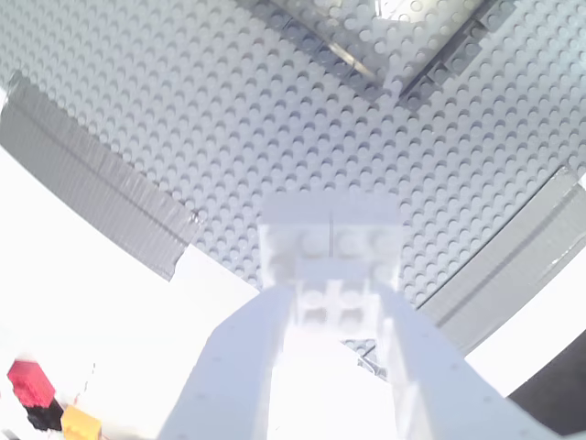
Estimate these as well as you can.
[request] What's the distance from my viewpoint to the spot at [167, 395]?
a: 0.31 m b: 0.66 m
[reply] a
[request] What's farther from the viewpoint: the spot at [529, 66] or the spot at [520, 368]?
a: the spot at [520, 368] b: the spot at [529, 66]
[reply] a
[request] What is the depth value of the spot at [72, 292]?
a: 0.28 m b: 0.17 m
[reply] a
